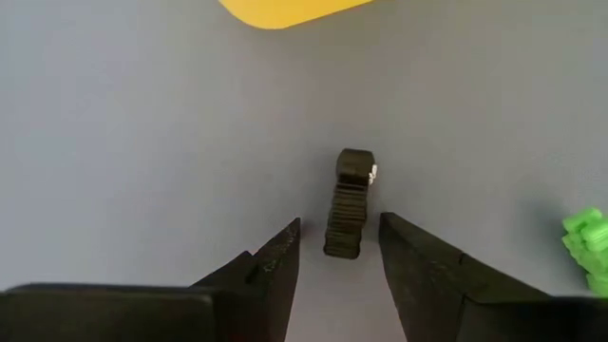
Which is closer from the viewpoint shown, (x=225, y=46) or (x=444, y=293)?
(x=444, y=293)

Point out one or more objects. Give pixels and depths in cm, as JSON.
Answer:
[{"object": "green trinket", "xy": [589, 242], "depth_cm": 9.5}, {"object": "black trinket", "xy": [347, 204], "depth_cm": 9.8}]

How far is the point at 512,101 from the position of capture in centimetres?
10.5

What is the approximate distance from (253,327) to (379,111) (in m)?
0.081

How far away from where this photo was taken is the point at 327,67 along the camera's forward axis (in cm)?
10.5

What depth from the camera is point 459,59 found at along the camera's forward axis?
10.5cm

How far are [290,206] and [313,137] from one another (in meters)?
0.026

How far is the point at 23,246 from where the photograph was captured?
0.111 metres

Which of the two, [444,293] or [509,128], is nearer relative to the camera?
[444,293]

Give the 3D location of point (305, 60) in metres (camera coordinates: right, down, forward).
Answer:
(0.000, -0.039, 0.105)

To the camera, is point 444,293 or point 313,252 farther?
point 313,252

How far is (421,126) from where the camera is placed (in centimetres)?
10.6

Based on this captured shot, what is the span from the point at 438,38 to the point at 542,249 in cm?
8.3

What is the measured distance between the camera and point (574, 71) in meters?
0.104

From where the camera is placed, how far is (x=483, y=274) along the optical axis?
6.3 centimetres

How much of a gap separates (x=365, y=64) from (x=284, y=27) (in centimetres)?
3.0

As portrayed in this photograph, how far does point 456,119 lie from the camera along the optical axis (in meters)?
0.106

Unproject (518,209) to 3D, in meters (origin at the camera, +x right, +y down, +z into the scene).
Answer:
(0.075, 0.013, 0.108)
